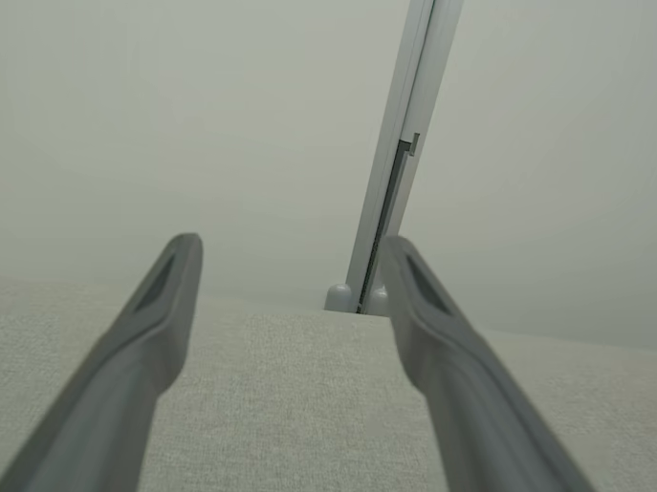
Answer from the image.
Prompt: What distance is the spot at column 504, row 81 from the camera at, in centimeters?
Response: ~69.0 cm

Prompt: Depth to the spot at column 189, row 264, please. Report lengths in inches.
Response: ~3.7 in

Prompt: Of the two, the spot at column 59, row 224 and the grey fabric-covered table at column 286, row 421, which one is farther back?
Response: the spot at column 59, row 224

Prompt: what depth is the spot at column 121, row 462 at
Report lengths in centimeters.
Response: ~6.7 cm

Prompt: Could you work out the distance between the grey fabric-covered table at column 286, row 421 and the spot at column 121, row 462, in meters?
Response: ~0.271 m

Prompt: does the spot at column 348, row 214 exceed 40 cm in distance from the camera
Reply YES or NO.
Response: YES

